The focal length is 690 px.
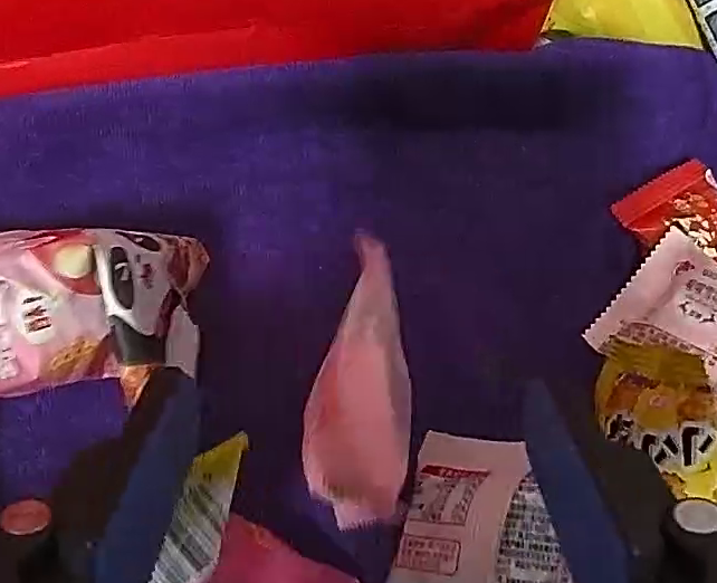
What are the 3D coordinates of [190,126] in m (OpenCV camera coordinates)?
(-0.056, -0.054, 0.220)

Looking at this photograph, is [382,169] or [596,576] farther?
[382,169]

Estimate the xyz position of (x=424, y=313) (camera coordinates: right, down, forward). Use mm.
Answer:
(22, 7, 230)

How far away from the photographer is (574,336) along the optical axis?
0.771 ft

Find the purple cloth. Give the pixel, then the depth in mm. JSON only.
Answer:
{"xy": [330, 159], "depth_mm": 243}

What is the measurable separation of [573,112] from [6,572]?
257mm

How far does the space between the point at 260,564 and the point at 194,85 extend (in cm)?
14.8

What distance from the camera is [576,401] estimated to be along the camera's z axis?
104mm

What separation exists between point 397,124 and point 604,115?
90 mm

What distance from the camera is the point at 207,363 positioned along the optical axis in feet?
0.69

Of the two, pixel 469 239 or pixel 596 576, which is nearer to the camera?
pixel 596 576

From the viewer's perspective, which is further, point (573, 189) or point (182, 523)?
point (573, 189)

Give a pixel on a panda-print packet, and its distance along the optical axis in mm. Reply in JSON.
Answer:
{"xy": [61, 304], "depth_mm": 147}

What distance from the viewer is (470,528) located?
173 mm

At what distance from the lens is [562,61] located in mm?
253

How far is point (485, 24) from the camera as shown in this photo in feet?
0.78

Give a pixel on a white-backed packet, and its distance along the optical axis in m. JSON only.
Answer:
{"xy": [475, 572], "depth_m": 0.168}

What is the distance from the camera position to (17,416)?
0.19 metres

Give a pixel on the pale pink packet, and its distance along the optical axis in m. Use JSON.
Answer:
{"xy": [363, 382], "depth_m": 0.194}

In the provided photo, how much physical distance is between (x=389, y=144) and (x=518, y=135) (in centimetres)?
5.4

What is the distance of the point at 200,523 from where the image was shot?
0.13 metres
